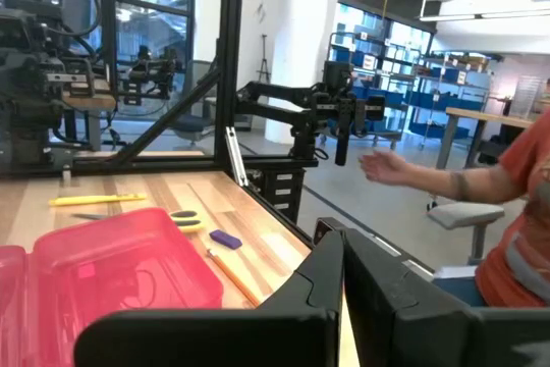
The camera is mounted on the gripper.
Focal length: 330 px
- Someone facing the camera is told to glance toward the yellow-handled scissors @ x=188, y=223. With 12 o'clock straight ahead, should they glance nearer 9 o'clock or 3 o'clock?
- 3 o'clock.
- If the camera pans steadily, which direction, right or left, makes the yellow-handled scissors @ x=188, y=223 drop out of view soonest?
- Right.
